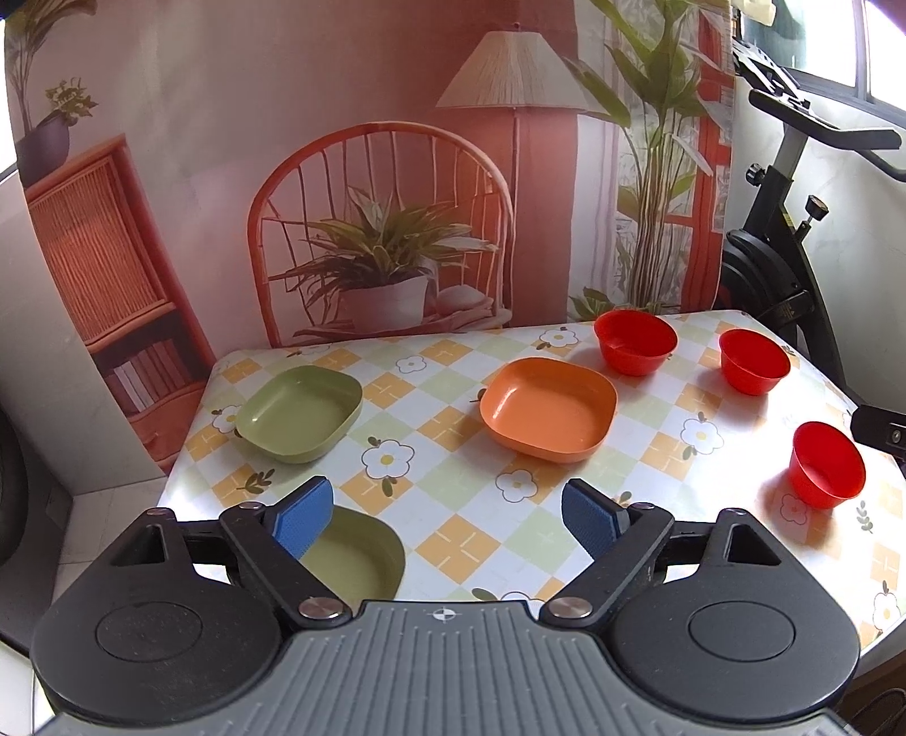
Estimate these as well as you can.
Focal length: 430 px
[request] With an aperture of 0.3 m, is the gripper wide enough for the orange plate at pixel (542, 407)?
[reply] yes
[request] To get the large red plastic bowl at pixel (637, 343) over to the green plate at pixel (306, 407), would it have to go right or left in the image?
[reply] left
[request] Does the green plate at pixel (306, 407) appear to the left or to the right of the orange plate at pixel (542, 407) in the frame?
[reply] left
